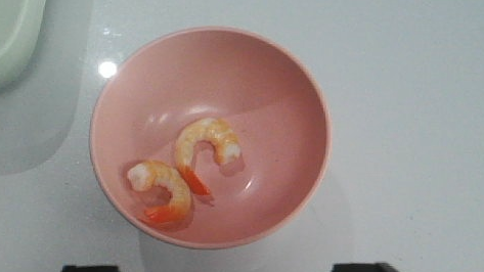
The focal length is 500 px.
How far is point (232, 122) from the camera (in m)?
0.337
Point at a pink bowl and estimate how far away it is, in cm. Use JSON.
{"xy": [203, 72], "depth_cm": 32.6}
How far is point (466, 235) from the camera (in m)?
0.322
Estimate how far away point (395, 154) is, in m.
0.342
